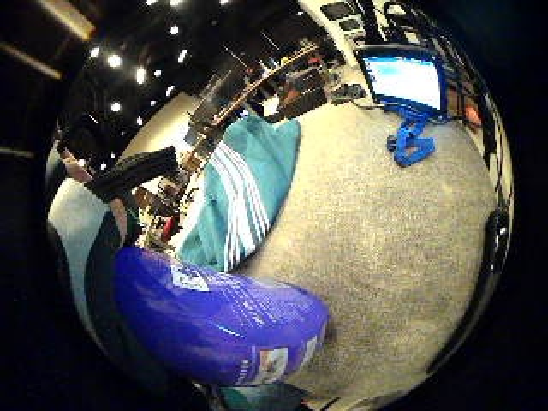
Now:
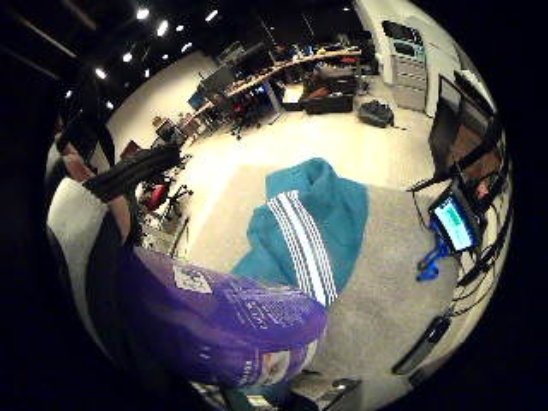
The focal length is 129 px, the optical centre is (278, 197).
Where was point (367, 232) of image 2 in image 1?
[305, 153]
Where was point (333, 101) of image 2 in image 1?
[306, 100]
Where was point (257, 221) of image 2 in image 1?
[206, 182]
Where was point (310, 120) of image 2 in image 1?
[291, 123]
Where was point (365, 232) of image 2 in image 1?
[303, 153]
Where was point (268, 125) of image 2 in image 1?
hidden
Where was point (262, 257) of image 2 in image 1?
[206, 207]
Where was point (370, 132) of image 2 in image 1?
[346, 112]
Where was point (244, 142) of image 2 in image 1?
hidden
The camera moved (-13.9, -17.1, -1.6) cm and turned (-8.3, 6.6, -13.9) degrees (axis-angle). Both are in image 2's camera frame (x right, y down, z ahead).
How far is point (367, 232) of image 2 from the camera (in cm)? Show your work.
Match in image 1: (305, 153)
Lens distortion: too large to triangulate
Depth: about 22.8 cm
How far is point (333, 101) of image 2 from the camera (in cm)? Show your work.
Match in image 1: (306, 100)
Lens distortion: too large to triangulate
Depth: about 122.5 cm
